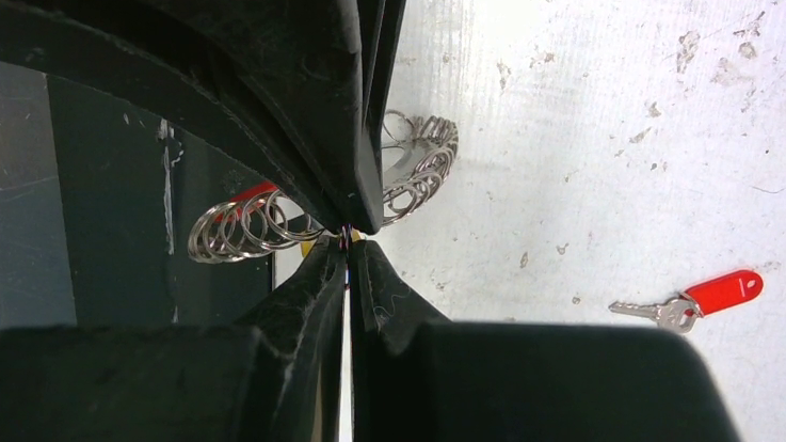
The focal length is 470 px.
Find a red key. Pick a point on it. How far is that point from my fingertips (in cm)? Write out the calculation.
Where the fingertips would meet: at (346, 245), depth ≈ 14.9 cm
Red key: at (731, 289), depth ≈ 28.6 cm
Forward = object depth − fingertip depth = 28.6 − 14.9 = 13.7 cm
Right of the fingertips ≈ 23.7 cm
Down from the fingertips ≈ 4.5 cm
Total distance = √(forward² + right² + down²) = √(13.7² + 23.7² + 4.5²) = 27.7 cm
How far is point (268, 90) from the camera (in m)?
0.077
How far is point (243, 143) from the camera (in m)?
0.093
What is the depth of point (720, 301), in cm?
28.7
